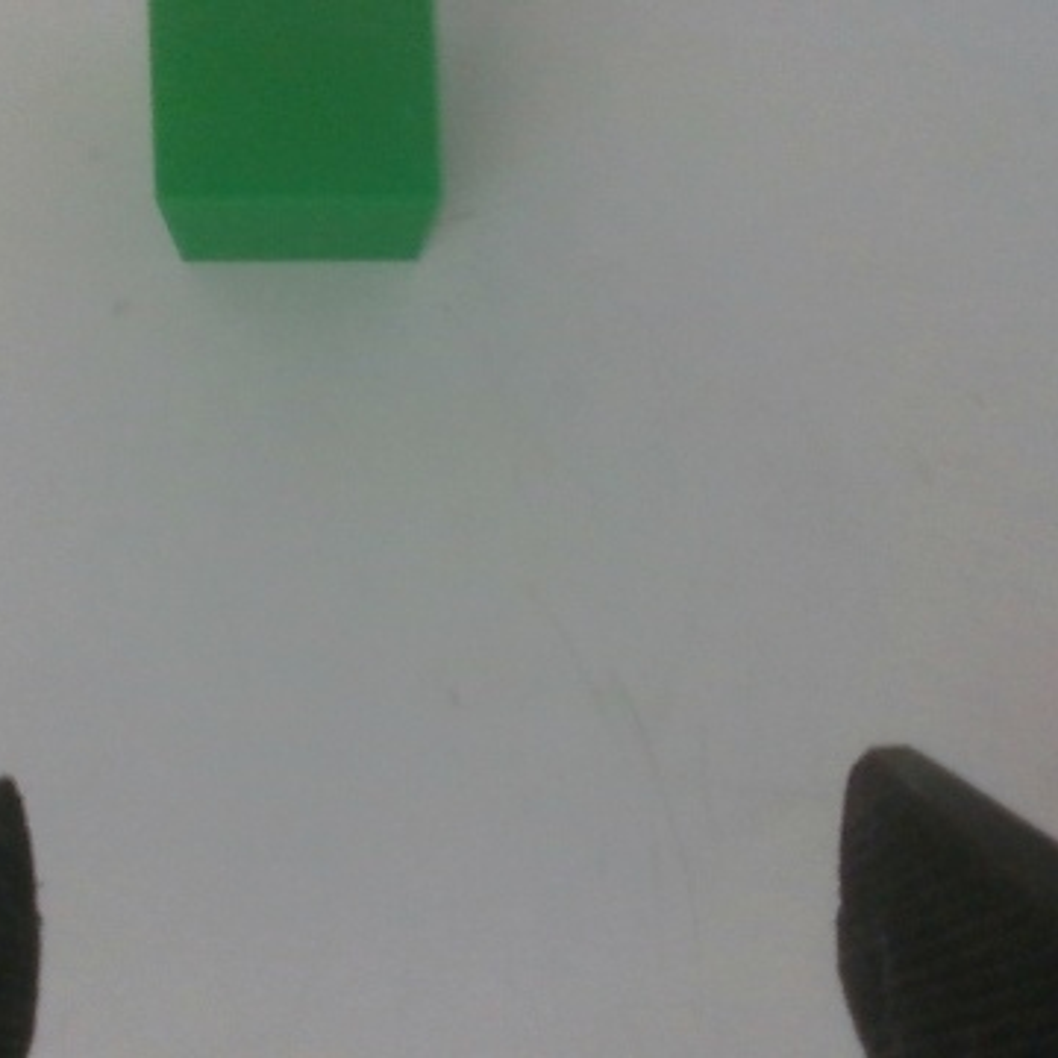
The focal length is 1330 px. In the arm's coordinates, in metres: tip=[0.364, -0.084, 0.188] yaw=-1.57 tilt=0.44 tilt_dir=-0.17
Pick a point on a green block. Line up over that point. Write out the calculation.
Green block: at (292, 77)
Going straight down, the gripper lands at: (378, 710)
Error right in the picture ≈ -0.012 m
Error up in the picture ≈ 0.116 m
Picture right, in the arm's axes = (cos(yaw), sin(yaw)) = (cos(-1.57), sin(-1.57)) = (0.001, -1.000)
Picture up, in the arm's axes = (-sin(yaw), cos(yaw)) = (1.000, 0.001)
Move = error right · picture right + error up · picture up = -0.012 · (0.001, -1.000) + 0.116 · (1.000, 0.001) = (0.116, 0.012) m
Target = tip + move = (0.364, -0.084) + (0.116, 0.012) = (0.480, -0.072) m
Distance to move = √(0.116² + 0.012²) = 0.117 m
Lined up before the move (within 0.02 m)? 0.117 ≥ 0.02, so no
